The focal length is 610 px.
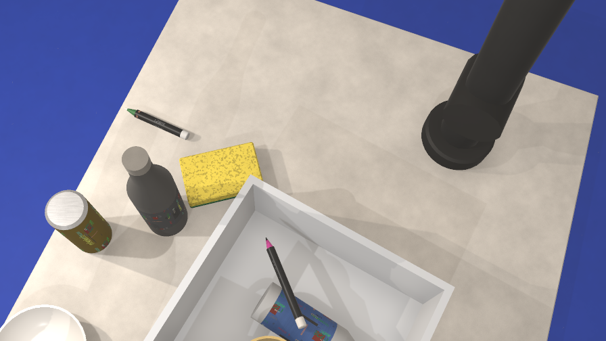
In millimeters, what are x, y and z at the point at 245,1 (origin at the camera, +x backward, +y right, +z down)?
(-1046, -98, -292)

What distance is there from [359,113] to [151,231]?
37.4cm

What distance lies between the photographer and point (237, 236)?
0.88 m

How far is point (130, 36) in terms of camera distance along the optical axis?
184.5 cm

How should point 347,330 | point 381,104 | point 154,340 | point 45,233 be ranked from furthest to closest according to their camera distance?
1. point 45,233
2. point 381,104
3. point 347,330
4. point 154,340

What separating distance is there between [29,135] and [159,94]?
917 millimetres

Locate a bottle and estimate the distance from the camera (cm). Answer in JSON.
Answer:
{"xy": [154, 193], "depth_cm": 74.5}

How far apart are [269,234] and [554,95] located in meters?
0.53

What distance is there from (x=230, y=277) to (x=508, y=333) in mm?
405

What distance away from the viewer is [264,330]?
84.8cm

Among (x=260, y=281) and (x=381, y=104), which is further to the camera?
(x=381, y=104)

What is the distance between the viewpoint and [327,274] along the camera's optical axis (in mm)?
880

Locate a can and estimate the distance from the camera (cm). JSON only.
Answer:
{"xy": [78, 221], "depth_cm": 75.8}

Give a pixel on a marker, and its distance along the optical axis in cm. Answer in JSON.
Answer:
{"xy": [285, 285], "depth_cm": 79.9}

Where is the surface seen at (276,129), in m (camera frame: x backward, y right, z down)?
(-0.962, -0.042, -0.065)

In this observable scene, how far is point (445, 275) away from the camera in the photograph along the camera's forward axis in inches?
35.08

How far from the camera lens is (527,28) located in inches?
25.29

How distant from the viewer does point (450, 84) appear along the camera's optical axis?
1.01 metres

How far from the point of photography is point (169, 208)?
0.79m

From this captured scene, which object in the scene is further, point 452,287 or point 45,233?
point 45,233
